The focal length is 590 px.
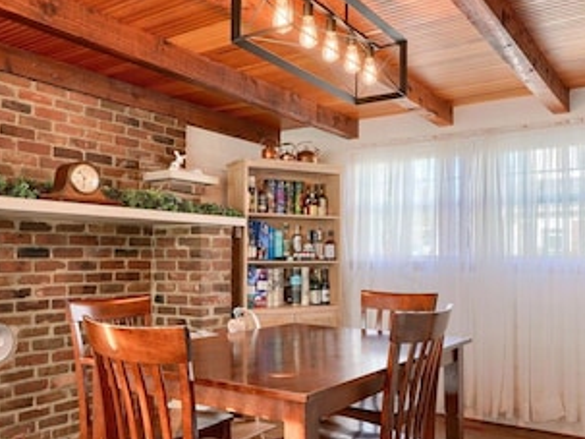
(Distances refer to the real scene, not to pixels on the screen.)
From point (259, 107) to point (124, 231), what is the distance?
1.21m

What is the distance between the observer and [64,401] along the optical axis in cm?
348

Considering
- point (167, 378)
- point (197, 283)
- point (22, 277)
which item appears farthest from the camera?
point (197, 283)

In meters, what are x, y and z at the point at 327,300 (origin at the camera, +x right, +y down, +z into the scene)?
(0.28, 0.67, 4.76)

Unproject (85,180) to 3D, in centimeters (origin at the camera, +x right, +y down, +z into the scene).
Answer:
(-110, -19, 320)

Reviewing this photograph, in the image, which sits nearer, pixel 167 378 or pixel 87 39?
pixel 167 378

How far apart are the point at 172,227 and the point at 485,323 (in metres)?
2.27

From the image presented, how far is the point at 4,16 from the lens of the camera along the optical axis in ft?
9.32

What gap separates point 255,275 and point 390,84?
1.74m

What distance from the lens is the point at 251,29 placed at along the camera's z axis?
2894 millimetres

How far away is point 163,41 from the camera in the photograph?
327 centimetres

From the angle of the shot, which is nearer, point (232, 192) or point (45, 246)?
point (45, 246)

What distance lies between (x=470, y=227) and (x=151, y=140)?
232cm

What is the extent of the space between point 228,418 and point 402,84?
164cm

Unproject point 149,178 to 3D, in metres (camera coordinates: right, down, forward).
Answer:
(-0.93, -0.25, 3.90)

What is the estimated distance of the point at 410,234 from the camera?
4523 mm

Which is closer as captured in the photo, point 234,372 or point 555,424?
point 234,372

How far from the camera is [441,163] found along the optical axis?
4456 mm

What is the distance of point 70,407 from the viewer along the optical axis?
3.50m

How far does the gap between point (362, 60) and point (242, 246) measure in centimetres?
208

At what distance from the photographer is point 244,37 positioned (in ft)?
7.14

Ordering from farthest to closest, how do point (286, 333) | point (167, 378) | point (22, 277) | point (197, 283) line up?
1. point (197, 283)
2. point (22, 277)
3. point (286, 333)
4. point (167, 378)

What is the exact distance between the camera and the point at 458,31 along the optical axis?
10.4 ft
